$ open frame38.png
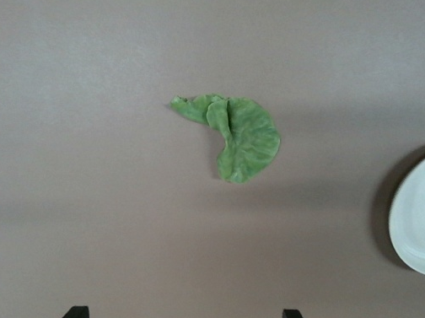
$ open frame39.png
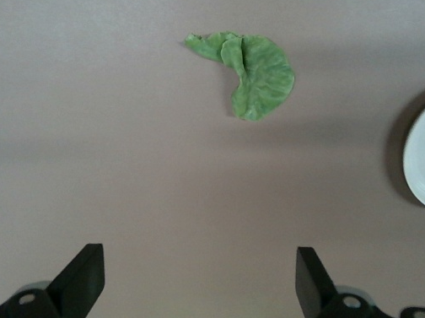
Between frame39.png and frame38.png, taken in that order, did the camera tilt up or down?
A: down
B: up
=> B
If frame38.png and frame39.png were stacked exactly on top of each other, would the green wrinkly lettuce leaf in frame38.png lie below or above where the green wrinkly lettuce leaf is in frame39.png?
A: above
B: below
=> B
